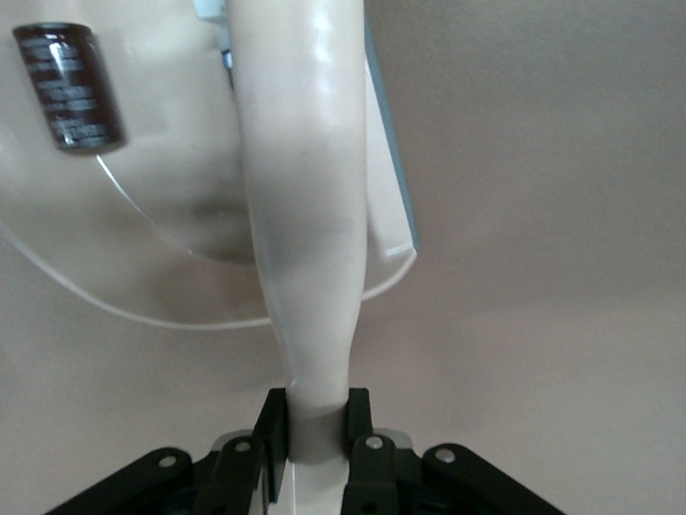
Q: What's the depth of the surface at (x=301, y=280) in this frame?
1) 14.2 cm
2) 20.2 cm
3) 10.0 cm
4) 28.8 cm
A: 1)
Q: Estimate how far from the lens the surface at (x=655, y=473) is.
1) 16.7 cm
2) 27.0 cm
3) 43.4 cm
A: 2)
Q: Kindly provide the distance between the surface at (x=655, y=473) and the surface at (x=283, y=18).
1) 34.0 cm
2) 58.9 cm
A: 1)
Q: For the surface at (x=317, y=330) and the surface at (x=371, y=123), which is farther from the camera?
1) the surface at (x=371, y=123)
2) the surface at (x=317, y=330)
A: 1)
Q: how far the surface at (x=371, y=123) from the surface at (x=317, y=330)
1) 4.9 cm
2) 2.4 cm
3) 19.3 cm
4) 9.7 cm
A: 4)
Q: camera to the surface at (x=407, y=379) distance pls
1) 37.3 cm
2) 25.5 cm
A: 2)
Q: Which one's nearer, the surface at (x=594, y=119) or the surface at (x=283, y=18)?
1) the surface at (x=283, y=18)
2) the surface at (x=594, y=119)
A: 1)
